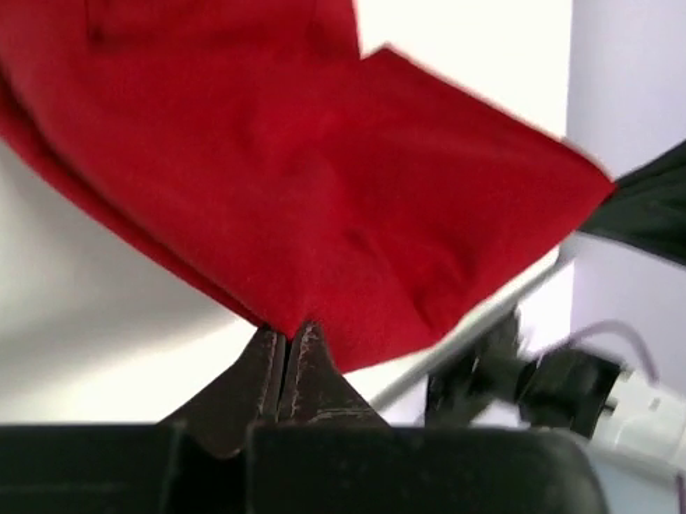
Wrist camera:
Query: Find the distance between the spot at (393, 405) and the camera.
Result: Looks like 20.6 in.
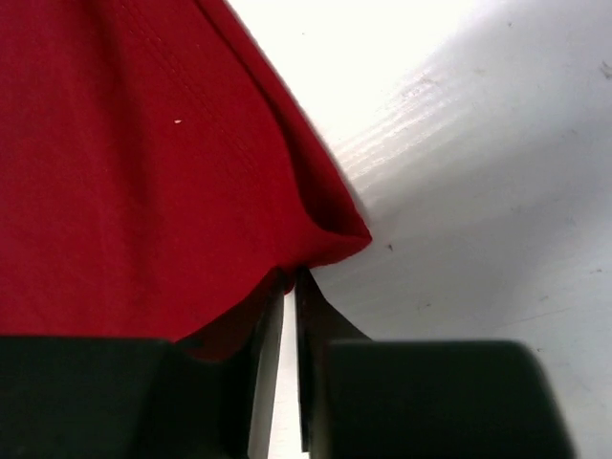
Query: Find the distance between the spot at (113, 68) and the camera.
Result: Looks like 5.1 in.
